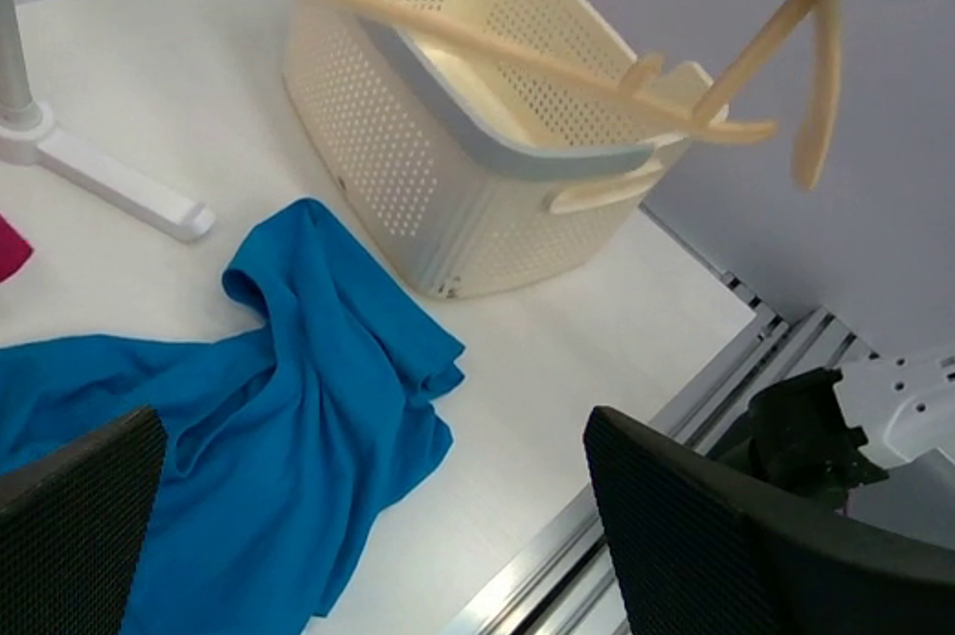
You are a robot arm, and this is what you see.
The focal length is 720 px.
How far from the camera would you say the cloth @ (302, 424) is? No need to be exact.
0.48 m.
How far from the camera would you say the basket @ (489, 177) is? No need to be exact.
0.50 m.
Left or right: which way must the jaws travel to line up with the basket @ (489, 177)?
Right.
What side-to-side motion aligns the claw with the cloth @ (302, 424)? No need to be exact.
0.05 m left.
